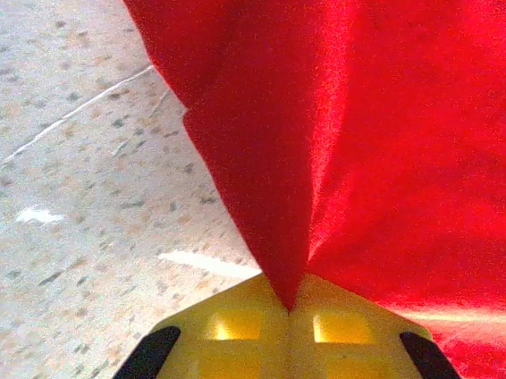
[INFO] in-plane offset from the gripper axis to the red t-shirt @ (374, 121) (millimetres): right by 31 / up by 29
